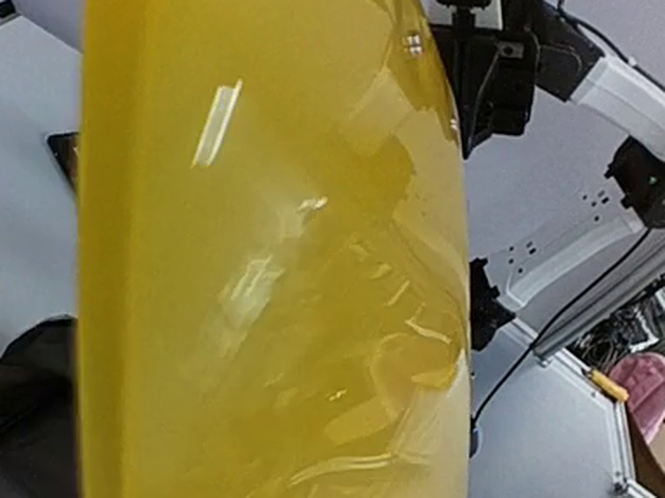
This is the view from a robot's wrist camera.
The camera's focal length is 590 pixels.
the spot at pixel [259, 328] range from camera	7.7 cm
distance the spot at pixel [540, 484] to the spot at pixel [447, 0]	69.6 cm
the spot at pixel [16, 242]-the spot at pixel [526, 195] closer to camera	the spot at pixel [16, 242]
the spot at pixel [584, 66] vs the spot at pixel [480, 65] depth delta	10.4 cm
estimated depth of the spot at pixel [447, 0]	34.3 cm
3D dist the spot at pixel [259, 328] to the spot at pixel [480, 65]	31.7 cm
